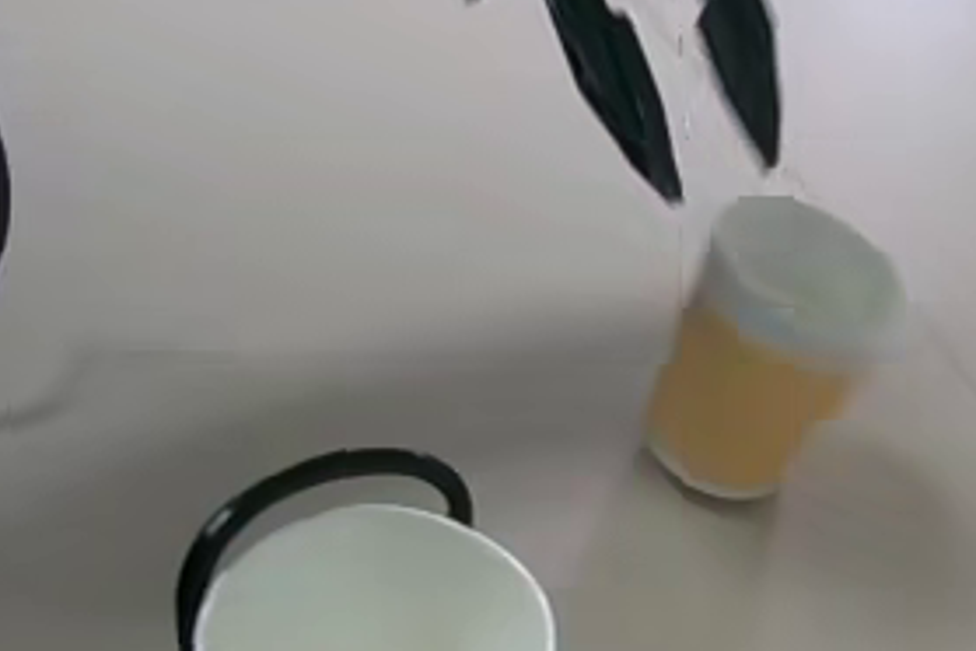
[request] What's the span of the paper cup at (795, 313) along its longest direction?
[reply] 0.101 metres.
[request] To grasp the paper cup at (795, 313), what opening width is needed?
[reply] 0.059 metres.
[request] From where this photo was taken, how far away is the paper cup at (795, 313)?
[reply] 0.424 metres.
